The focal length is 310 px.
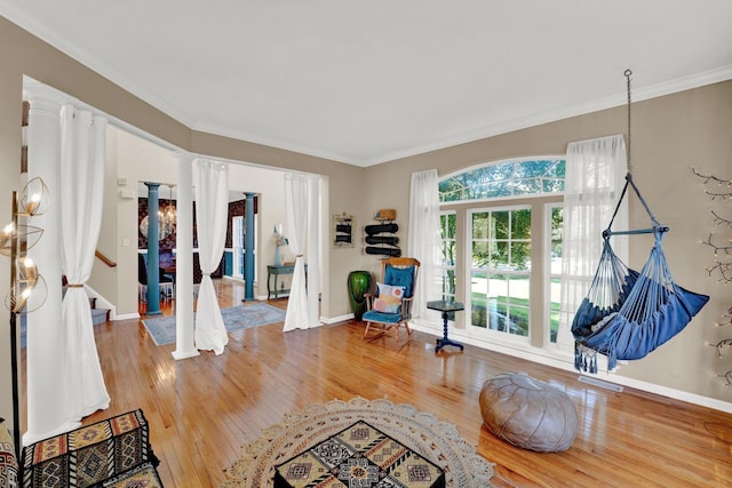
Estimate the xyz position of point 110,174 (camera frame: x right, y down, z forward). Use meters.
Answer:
(-4.32, -1.18, 5.28)

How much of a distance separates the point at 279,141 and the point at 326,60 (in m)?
2.16

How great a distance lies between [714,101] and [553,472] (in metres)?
3.29

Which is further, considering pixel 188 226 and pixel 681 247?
pixel 188 226

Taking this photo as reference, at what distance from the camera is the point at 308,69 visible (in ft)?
8.67

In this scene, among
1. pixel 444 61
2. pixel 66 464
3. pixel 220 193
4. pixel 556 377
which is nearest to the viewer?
pixel 66 464

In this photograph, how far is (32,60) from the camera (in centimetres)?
205

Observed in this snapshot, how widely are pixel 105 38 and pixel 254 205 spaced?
603 cm

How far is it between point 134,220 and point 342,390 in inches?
198

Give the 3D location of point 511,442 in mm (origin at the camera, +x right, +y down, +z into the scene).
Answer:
(1024, 1398, 2193)

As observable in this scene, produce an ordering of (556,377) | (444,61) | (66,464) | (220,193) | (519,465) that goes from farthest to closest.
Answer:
1. (220,193)
2. (556,377)
3. (444,61)
4. (519,465)
5. (66,464)

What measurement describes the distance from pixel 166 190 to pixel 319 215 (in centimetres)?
554

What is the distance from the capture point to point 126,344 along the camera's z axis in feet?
13.6

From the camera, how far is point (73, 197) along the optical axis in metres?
2.47

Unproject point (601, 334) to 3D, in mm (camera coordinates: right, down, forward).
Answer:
(1776, 683, 2359)

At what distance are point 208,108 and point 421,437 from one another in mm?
3719

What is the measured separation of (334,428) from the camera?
2.34 meters

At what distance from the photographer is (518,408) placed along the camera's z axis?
2158 millimetres

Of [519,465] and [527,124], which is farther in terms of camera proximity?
[527,124]

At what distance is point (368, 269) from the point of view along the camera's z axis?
222 inches

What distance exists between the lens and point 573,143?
3.32 m

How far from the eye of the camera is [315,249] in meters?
5.20

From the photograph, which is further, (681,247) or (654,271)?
(681,247)
